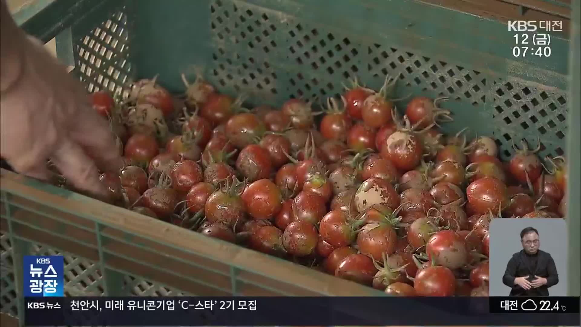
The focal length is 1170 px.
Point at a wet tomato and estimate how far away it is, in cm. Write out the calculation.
Location: (376, 195)
Endpoints: (354, 196), (397, 193)
Size in pixels = √((397 - 354)² + (196 - 193)²) = 43 px
Actual size ≈ 3.1 cm
Distance = focal length × actual size / size in pixels = 1170 × 3.1 / 43 = 84.3 cm
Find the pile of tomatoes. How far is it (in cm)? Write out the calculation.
Location: (328, 180)
Endpoints: (119, 145), (562, 215)
Size in pixels = √((562 - 119)² + (215 - 145)²) = 448 px
Actual size ≈ 34.3 cm
Distance = focal length × actual size / size in pixels = 1170 × 34.3 / 448 = 89.6 cm
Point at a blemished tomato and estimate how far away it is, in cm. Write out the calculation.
Location: (526, 163)
Endpoints: (525, 141), (526, 183)
Size in pixels = √((526 - 525)² + (183 - 141)²) = 42 px
Actual size ≈ 3.2 cm
Distance = focal length × actual size / size in pixels = 1170 × 3.2 / 42 = 89.1 cm
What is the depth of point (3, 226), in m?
0.764
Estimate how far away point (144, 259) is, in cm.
73.0
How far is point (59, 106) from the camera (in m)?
0.695
